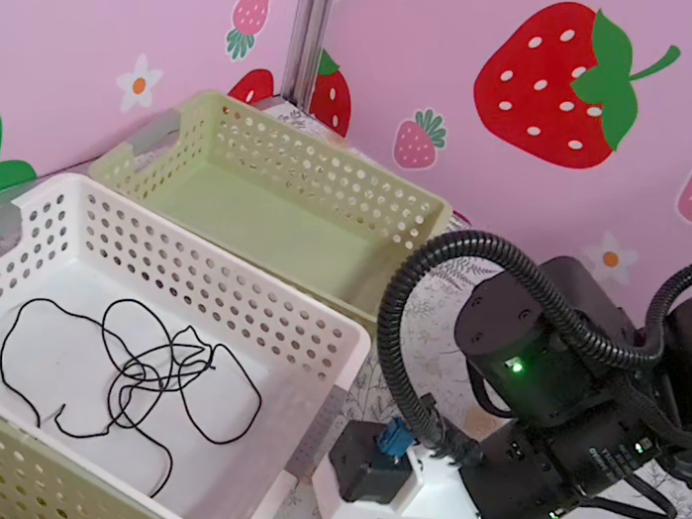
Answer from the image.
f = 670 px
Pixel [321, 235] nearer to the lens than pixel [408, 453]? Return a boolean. false
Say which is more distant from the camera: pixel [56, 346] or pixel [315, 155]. pixel [315, 155]
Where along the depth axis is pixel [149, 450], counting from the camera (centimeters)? 48.0cm
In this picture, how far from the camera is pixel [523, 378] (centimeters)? 31.8cm
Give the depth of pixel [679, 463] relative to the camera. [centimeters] 32.6cm
